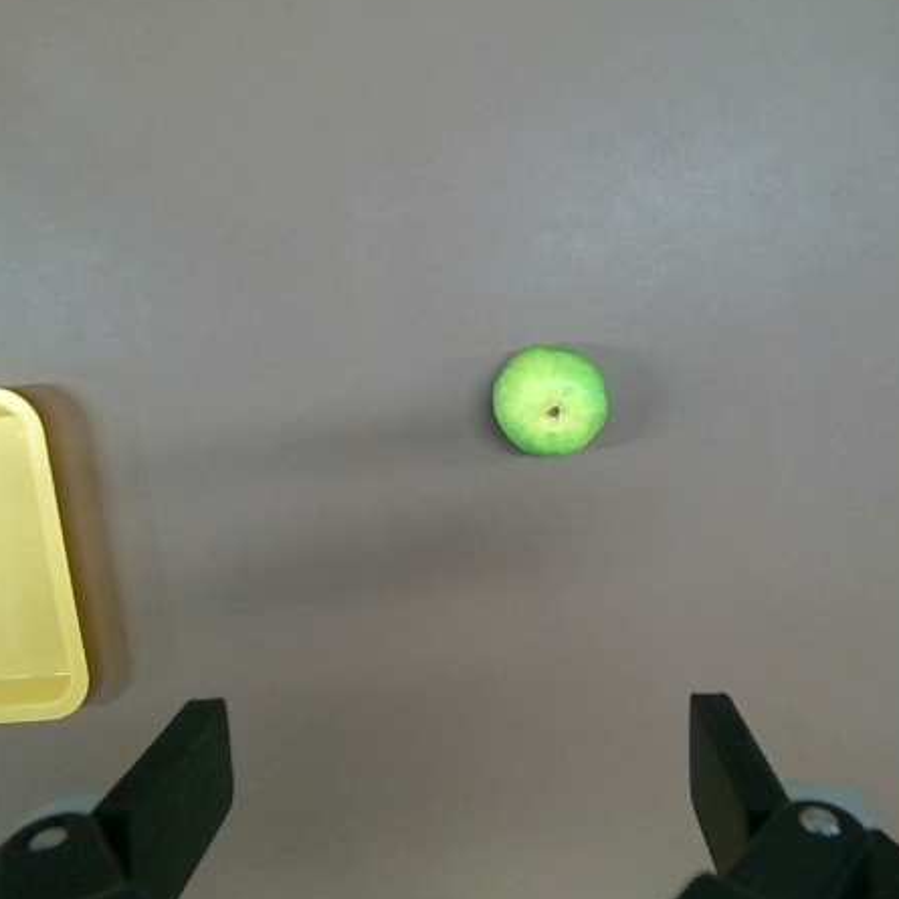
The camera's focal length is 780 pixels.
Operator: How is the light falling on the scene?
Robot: The light is soft and a little uneven, with faint shadows and a dull sheen on the surface.
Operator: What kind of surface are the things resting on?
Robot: A plain, smooth grey surface
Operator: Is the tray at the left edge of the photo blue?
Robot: No, the tray at the left edge is yellow.
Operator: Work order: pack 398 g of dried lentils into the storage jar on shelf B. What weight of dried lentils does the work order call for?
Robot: The work order calls for 398 g of dried lentils.
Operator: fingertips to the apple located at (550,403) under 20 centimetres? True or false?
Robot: False.
